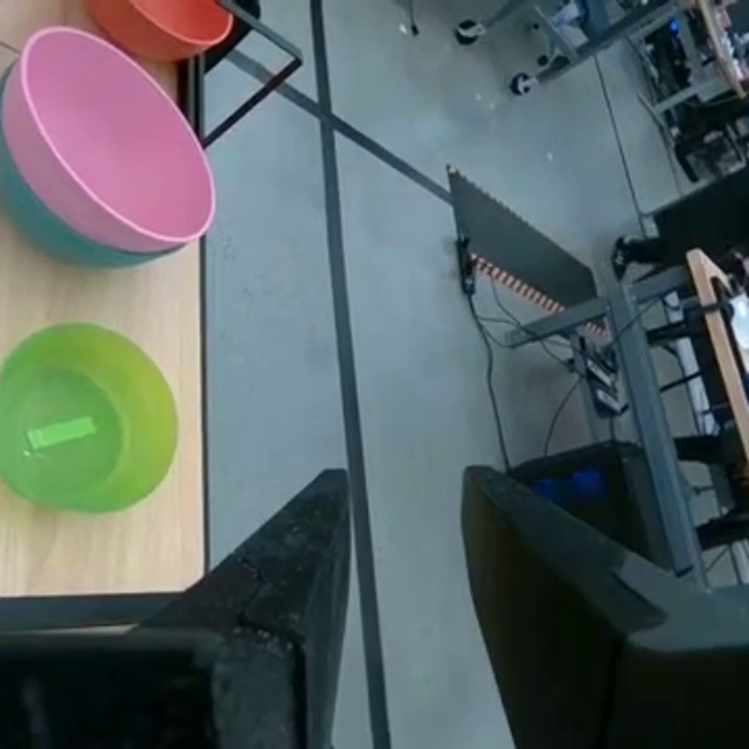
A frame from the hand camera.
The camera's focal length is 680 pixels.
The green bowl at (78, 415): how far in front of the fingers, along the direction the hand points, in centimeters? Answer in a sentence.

Along the gripper's pointing direction, the green bowl at (78, 415) lies ahead of the fingertips by 31.2 cm.

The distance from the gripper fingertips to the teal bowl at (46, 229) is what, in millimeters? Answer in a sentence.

From the fingertips, the distance to the teal bowl at (46, 229) comes to 377 mm.

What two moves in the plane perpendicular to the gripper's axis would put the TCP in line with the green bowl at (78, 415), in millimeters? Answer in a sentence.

The gripper should go 185 mm to the left and 124 mm down.

